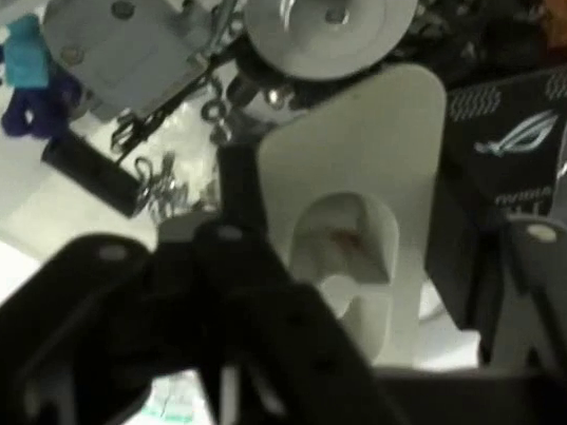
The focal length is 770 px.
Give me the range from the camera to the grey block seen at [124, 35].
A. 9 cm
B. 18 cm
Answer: B
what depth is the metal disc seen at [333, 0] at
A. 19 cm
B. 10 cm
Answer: A
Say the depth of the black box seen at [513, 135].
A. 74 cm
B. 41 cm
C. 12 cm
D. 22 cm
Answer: D
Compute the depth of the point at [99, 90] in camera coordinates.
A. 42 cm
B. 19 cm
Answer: B
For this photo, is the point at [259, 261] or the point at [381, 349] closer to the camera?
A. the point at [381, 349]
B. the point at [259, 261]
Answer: B
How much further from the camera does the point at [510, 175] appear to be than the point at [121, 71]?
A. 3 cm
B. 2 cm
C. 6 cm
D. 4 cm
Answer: D
